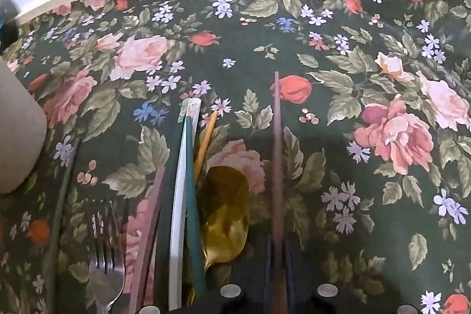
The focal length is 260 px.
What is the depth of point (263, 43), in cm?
18.4
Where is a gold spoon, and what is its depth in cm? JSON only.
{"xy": [225, 215], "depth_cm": 12.3}
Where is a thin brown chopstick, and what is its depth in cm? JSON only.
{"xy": [276, 151], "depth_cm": 14.6}
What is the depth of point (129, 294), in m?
0.11
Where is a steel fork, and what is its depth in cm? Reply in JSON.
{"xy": [105, 272], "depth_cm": 11.4}
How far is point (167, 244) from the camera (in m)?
0.12
